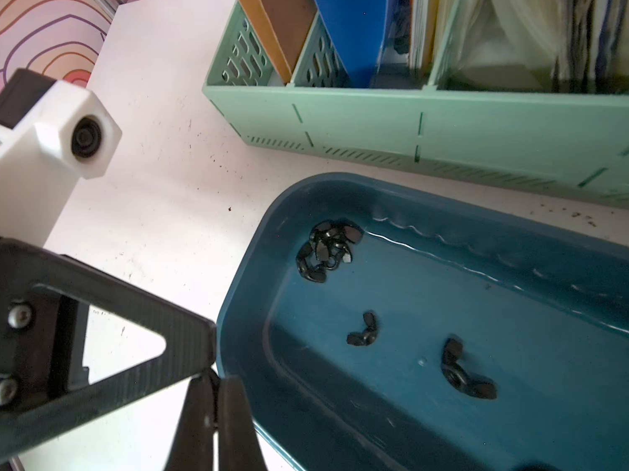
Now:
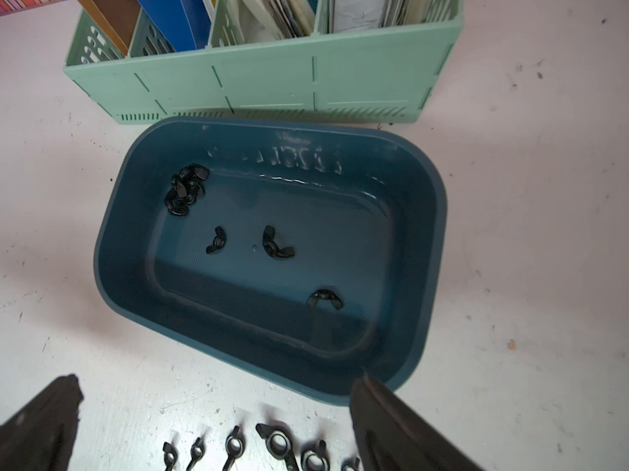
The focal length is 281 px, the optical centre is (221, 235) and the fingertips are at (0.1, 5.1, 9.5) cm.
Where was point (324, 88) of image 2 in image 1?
[627, 166]
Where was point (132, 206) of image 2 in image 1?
[263, 262]
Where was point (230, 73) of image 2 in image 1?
[447, 124]
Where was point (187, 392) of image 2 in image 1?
out of view
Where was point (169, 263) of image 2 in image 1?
[293, 337]
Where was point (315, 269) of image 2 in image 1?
[531, 430]
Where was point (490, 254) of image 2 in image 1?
out of view
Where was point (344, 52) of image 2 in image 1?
out of view
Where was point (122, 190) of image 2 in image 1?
[259, 245]
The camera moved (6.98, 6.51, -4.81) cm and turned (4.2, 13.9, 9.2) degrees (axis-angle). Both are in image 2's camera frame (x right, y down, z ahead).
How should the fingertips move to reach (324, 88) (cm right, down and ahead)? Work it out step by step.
In image 1: (627, 166)
Lens distortion: small
With the camera's turn undone = (627, 166) rotated by (-4.2, -13.9, -9.2) degrees = (455, 158)
Parallax in x = 455 - 324 = 131 px
Pixels from centre = 455 - 221 = 234 px
Depth = (focal length * move right - pixels from centre * move ahead) / parallax = (281 * 6.98 - 234 * (-4.81)) / 131 = (1961.38 - (-1125.54)) / 131 = 3086.92 / 131 = 23.6 cm
Right of the camera ≈ 8.7 cm
Down from the camera ≈ -11.5 cm
Offset = (right, down, depth) - fingertips = (8.7, -11.5, 23.6) - (0.1, 5.1, 9.5) = (8.6, -16.6, 14.1) cm
Between the fingers? no
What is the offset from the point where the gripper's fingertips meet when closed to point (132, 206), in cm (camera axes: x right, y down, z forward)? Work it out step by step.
In image 1: (263, 262)
Lens distortion: small
With the camera's turn undone = (263, 262) rotated by (-4.2, -13.9, -9.2) degrees = (200, 281)
Parallax in y = 281 - 206 = 75 px
Pixels from centre = 281 - 235 = 46 px
Depth = (focal length * move down - pixels from centre * move ahead) / parallax = (281 * 6.51 - 46 * (-4.81)) / 75 = (1829.31 - (-221.26)) / 75 = 2050.57 / 75 = 27.3 cm
Right of the camera ≈ -8.7 cm
Down from the camera ≈ -2.6 cm
Offset = (right, down, depth) - fingertips = (-8.7, -2.6, 27.3) - (0.1, 5.1, 9.5) = (-8.8, -7.7, 17.8) cm
Between the fingers? no
